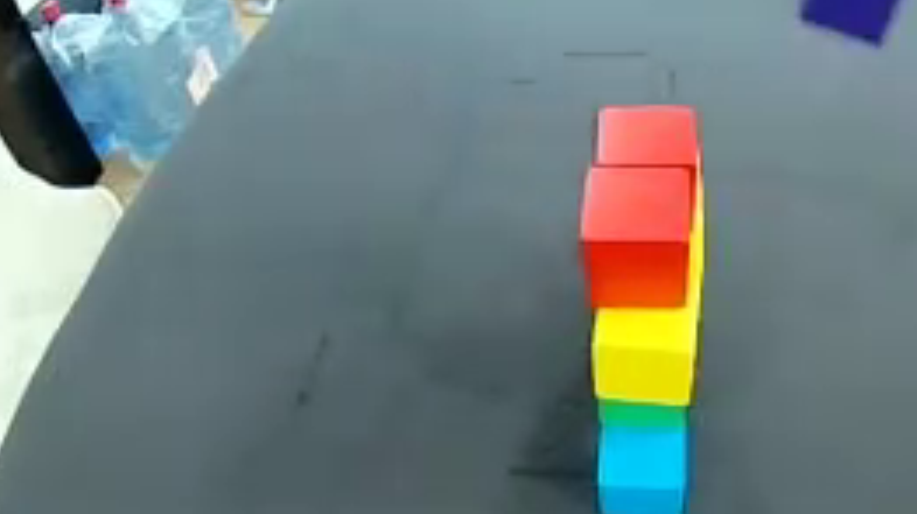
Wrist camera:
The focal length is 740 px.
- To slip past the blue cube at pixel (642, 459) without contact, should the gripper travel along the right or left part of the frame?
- left
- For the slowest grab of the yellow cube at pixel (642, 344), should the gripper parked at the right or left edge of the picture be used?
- left
